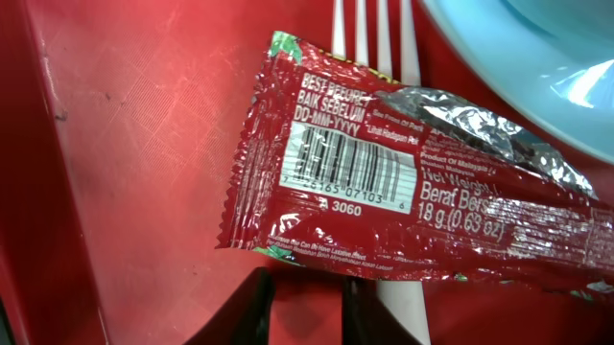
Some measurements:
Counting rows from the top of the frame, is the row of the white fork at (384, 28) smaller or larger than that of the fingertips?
smaller
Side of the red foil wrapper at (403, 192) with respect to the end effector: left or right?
right
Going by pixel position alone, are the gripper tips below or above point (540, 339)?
above
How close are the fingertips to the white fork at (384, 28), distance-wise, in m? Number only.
0.078
